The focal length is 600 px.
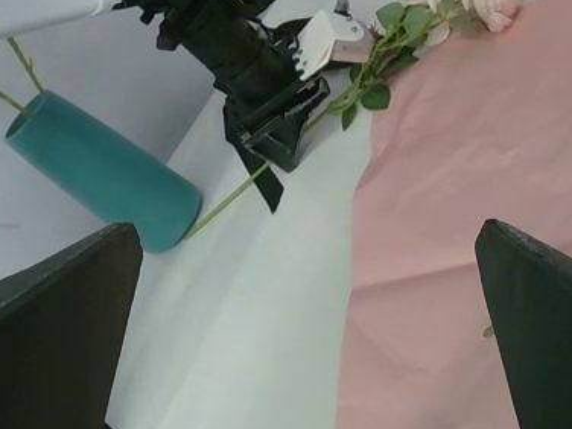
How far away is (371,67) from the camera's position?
0.601m

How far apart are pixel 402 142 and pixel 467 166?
79 mm

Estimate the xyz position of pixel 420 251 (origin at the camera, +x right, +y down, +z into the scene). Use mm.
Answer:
(105, 28, 461)

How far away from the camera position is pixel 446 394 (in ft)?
1.269

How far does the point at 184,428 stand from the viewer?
535 mm

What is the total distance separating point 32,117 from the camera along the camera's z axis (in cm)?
59.6

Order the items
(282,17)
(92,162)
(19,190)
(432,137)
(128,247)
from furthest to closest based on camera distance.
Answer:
(282,17)
(19,190)
(92,162)
(432,137)
(128,247)

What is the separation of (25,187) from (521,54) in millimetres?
624

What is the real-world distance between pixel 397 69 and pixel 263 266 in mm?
245

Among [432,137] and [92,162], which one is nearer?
[432,137]

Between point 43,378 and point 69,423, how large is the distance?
0.052 ft

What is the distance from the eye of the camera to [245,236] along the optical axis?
63.1 centimetres

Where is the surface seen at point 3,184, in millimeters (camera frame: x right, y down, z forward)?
(-360, -39, 772)

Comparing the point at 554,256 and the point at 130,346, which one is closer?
the point at 554,256

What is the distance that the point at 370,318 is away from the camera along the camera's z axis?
1.504ft

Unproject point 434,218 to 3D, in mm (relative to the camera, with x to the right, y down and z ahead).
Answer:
(118, 3, 468)

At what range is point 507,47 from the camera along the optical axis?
1.717 feet

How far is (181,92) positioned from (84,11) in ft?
1.540

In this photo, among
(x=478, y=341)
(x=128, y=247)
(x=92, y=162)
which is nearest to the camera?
(x=128, y=247)

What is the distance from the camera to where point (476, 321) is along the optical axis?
0.400 m

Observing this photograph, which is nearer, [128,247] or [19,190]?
[128,247]

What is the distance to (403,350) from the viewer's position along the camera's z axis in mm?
424

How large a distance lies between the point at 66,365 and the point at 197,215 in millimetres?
608
